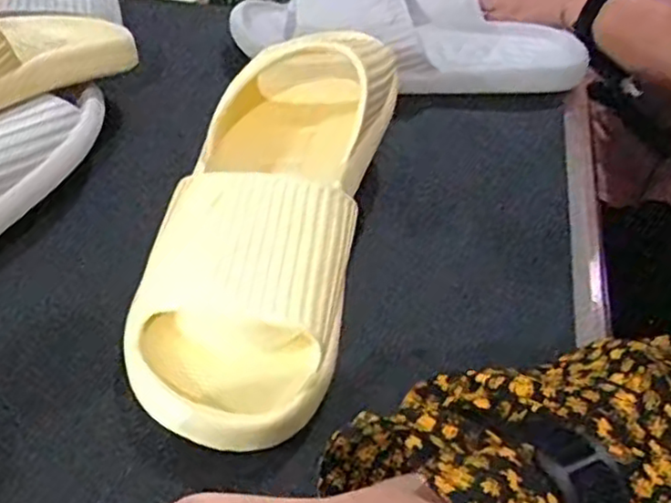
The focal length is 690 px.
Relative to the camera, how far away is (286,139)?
412 millimetres

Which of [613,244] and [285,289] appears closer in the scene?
[285,289]

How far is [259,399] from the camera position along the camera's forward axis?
31.3 centimetres

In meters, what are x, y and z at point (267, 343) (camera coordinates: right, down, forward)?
(-0.031, 0.042, 0.316)

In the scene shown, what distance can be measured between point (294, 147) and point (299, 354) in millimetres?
143

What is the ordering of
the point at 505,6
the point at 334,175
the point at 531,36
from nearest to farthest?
the point at 334,175
the point at 531,36
the point at 505,6

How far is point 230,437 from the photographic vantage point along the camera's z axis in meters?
0.296

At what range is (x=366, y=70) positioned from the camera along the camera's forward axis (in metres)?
0.372

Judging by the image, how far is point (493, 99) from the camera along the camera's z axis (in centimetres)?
54.0

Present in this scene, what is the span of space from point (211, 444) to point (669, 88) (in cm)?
62.8

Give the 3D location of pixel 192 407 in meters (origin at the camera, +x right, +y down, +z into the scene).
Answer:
(-0.063, 0.069, 0.306)

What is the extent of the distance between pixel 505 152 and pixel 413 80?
0.093 m

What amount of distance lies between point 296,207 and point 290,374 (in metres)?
0.079

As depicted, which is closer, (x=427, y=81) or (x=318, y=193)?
(x=318, y=193)

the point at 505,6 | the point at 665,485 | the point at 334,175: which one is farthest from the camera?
the point at 505,6

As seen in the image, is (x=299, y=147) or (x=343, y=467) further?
(x=299, y=147)

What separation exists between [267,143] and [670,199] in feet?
2.002

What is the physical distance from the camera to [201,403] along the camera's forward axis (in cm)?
31.3

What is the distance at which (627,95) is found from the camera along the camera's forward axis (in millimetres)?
783

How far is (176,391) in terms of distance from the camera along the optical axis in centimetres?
31.4

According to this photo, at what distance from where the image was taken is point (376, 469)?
0.826ft

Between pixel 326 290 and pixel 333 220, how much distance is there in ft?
0.117

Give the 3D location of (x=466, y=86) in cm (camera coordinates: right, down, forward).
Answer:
(10.3, -13.1, 54.7)
